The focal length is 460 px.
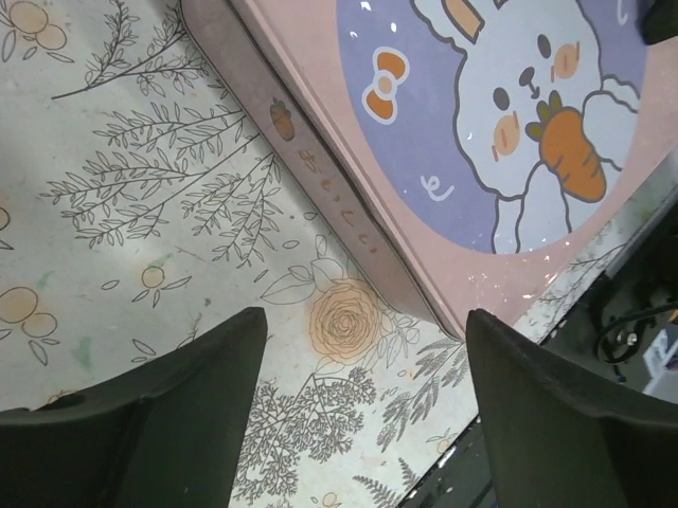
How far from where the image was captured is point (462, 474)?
0.872 ft

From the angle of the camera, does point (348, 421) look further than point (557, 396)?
Yes

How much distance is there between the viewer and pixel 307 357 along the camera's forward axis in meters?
0.212

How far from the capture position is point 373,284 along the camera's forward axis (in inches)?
8.63

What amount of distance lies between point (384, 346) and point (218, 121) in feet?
0.430

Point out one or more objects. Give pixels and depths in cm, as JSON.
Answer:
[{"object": "pink rabbit-lidded metal tin", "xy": [451, 147], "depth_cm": 16.7}]

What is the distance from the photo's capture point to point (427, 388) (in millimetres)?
248

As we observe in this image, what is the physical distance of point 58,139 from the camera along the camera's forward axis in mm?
162

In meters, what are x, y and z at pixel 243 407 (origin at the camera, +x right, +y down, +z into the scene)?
(-0.026, 0.042, 0.127)

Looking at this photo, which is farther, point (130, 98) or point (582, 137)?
point (582, 137)

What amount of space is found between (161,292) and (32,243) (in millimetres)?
45

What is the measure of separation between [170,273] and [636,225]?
324mm

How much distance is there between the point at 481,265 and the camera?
178 mm

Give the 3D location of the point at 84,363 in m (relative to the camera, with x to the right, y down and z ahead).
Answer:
(-0.093, 0.040, 0.172)

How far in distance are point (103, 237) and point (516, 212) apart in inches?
6.27

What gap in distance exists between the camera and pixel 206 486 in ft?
0.327

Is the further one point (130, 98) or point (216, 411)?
point (130, 98)

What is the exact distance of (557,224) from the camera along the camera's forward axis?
0.194m
